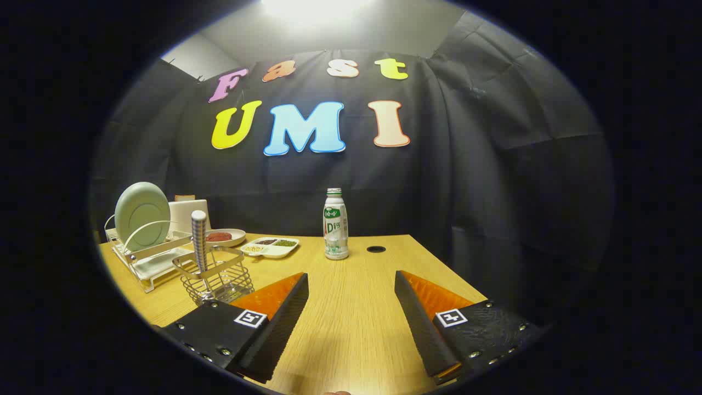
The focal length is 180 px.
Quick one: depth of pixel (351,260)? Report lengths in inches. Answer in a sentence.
From the lens, pixel (351,260) is about 15.8in away.

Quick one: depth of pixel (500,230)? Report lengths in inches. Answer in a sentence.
From the lens, pixel (500,230) is about 17.9in away.

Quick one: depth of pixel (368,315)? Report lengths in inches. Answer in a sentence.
From the lens, pixel (368,315) is about 7.4in away.

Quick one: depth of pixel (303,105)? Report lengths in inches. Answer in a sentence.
From the lens, pixel (303,105) is about 27.2in away.

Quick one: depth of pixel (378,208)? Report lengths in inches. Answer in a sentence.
From the lens, pixel (378,208) is about 27.5in away.

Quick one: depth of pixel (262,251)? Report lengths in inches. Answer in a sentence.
From the lens, pixel (262,251) is about 15.9in away.

